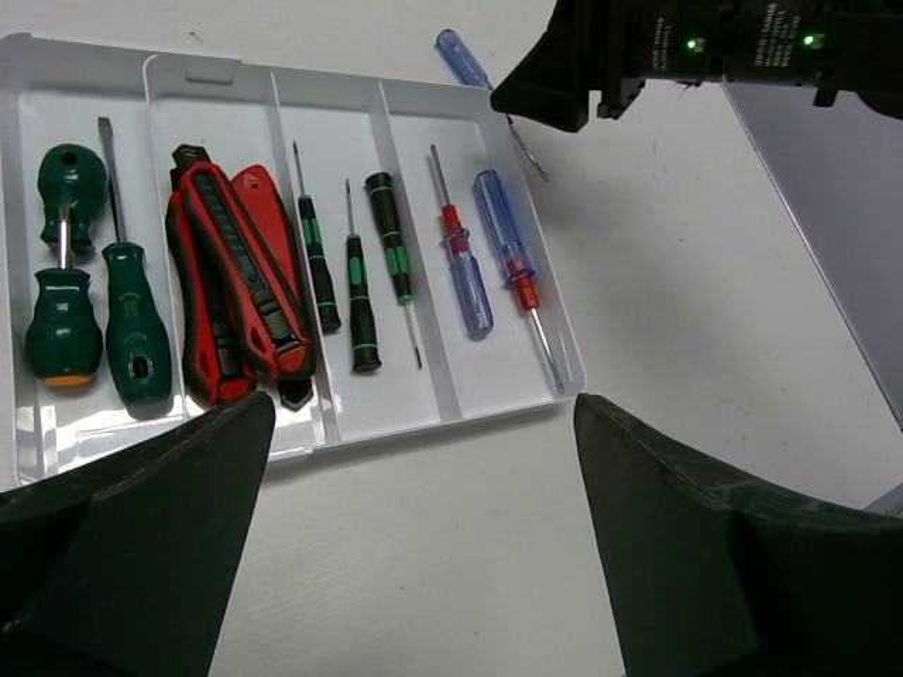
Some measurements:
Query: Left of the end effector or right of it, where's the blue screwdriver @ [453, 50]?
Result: right
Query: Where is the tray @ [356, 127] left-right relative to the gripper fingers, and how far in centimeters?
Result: 6.3 left
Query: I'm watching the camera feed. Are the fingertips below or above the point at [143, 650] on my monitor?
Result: above
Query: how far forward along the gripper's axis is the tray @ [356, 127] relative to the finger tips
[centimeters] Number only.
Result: 32.2
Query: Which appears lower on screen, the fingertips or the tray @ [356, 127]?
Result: the fingertips
